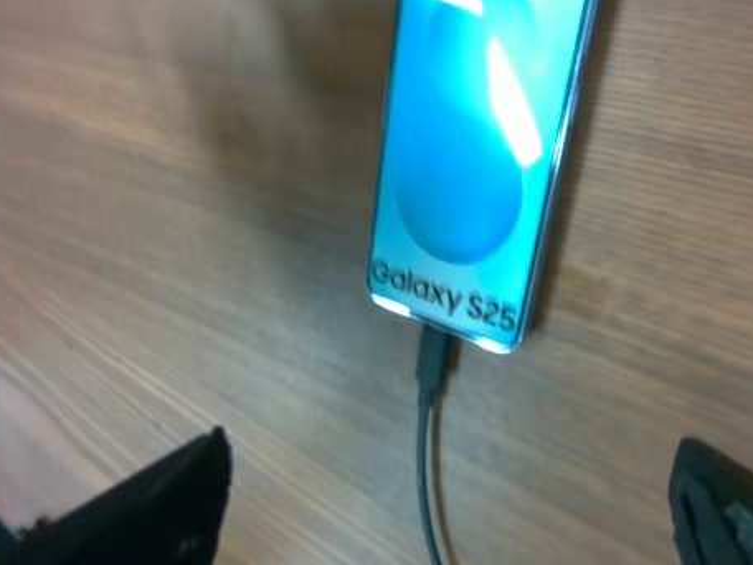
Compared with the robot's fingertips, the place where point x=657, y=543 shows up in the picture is lower.
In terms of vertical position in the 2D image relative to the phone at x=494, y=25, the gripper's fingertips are further down.
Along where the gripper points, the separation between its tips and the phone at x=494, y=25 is 11 cm.
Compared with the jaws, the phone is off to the right.
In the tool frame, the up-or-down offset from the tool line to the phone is 7 cm up.
